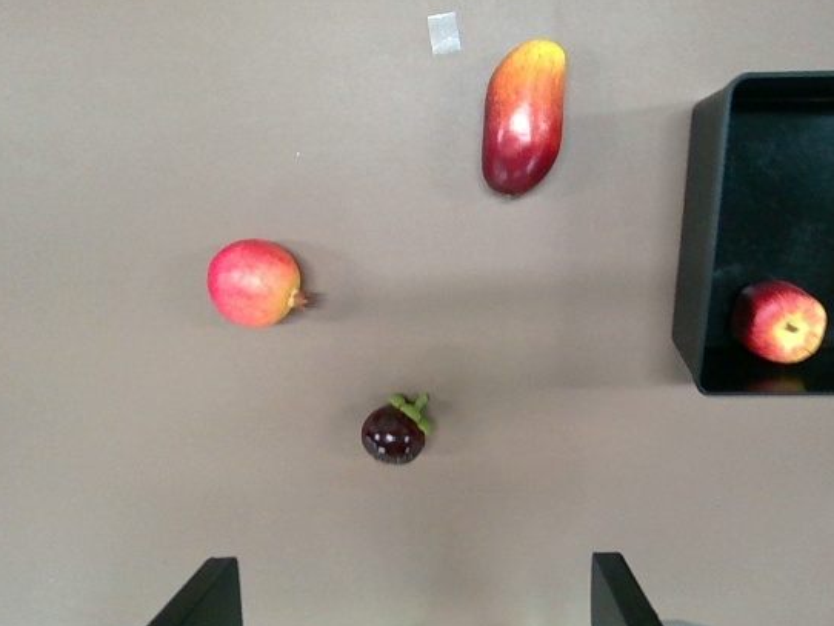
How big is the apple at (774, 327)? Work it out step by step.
Real span ~ 6.7 cm
Edge pixels: (761, 355), (797, 285)
Apparent span = sqrt((797 - 761)**2 + (355 - 285)**2) = 79 px
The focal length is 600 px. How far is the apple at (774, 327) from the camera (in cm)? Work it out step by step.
Distance from the camera = focal length * real span / apparent span = 600 * 6.7 / 79 = 50.9 cm
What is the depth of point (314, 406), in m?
0.61
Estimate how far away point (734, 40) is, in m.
0.49
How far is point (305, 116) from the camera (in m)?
0.52
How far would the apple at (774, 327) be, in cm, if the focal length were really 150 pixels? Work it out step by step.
Distance from the camera = focal length * real span / apparent span = 150 * 6.7 / 79 = 12.7 cm
